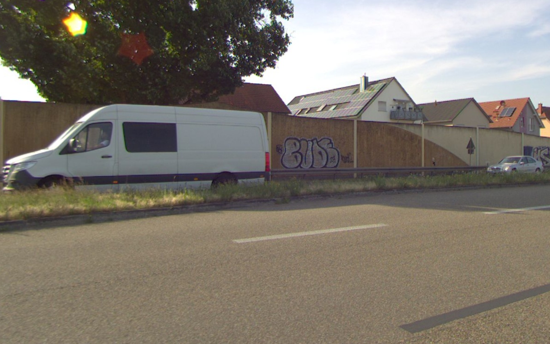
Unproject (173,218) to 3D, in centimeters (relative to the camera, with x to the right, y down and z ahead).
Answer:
(-182, 79, 850)

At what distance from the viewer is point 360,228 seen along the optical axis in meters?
7.67

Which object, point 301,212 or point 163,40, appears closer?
point 301,212

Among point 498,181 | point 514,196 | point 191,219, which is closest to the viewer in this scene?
point 191,219

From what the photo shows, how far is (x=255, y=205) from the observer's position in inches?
401

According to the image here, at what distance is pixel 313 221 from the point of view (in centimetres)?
822

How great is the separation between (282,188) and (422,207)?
366cm

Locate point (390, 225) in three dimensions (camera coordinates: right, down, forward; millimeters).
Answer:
(2037, 906, 7876)

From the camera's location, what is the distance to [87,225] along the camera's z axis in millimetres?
7925

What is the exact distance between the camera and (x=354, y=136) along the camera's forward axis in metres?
27.9

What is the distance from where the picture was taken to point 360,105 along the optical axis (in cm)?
5507

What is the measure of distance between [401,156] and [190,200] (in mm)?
22556

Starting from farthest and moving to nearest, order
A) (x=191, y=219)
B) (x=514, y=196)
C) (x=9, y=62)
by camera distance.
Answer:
(x=9, y=62), (x=514, y=196), (x=191, y=219)

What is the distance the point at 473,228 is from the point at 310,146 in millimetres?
18788

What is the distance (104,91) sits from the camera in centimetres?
2773

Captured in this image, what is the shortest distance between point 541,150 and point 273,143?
3357 centimetres

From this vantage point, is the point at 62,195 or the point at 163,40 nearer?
the point at 62,195

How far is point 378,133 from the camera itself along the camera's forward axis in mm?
28818

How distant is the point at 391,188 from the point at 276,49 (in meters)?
16.8

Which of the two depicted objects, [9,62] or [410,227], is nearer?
[410,227]

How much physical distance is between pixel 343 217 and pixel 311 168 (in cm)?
1574

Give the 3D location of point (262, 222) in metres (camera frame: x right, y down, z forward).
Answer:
(-0.20, 0.85, 8.14)

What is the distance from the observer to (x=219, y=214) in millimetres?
8961
